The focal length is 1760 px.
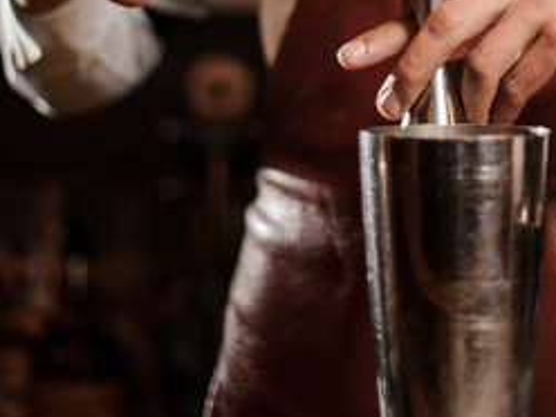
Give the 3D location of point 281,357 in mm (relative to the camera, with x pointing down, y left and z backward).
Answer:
(119, -3, -1423)

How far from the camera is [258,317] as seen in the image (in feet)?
4.73

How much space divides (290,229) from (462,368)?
0.58 metres

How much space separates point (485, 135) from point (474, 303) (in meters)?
0.08

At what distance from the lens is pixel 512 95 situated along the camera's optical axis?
3.41 ft

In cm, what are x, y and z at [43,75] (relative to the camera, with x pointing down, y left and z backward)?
(-11, 20, -154)

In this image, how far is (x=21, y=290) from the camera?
2.44 m

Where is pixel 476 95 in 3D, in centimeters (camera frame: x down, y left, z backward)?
(-7, -11, -101)

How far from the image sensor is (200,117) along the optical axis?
8.10ft

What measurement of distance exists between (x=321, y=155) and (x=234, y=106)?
1.11 metres

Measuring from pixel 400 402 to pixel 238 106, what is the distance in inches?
64.1

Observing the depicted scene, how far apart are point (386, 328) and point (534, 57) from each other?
0.24 metres

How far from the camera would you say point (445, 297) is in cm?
85

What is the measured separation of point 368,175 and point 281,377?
1.87ft

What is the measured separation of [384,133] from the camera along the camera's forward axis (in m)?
0.86

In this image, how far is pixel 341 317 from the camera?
1387 millimetres

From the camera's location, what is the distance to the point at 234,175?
94.6 inches

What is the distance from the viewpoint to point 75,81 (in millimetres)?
1544
